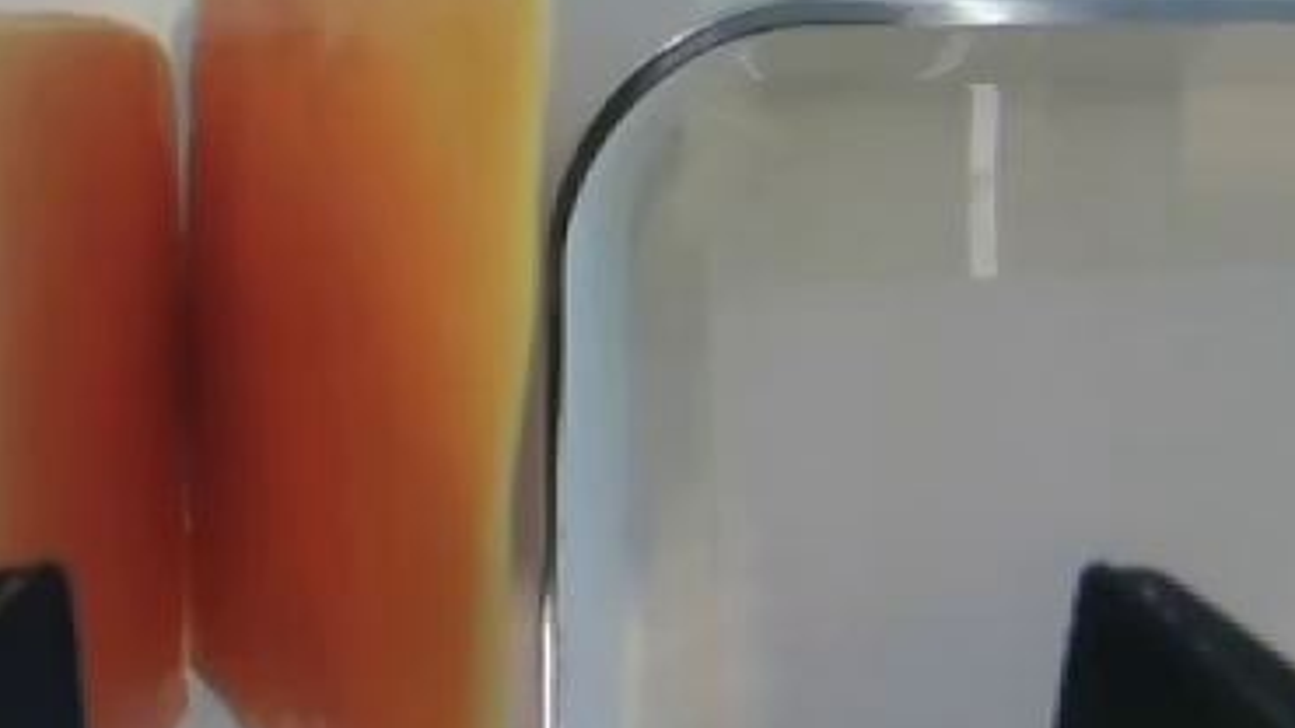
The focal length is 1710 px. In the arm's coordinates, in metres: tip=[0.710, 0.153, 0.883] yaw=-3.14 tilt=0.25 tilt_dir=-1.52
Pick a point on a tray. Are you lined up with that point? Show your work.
Tray: at (621, 526)
Spot straight below the gripper: (565, 375)
Offset right in the image ≈ 0.007 m
Offset up in the image ≈ -0.020 m
Image right, in the arm's axes = (cos(yaw), sin(yaw)) = (cos(-3.14), sin(-3.14)) = (-1.000, -0.002)
Image up, in the arm's axes = (-sin(yaw), cos(yaw)) = (0.002, -1.000)
Move = offset right * image right + offset up * image up = 0.007 * (-1.000, -0.002) + (-0.020) * (0.002, -1.000) = (-0.007, 0.020) m
Goal = tip + move = (0.710, 0.153) + (-0.007, 0.020) = (0.703, 0.173) m
Length of the move = sqrt((-0.007)^2 + 0.020^2) = 0.021 m
Lined up (within 0.02 m)? 0.021 >= 0.02, so no
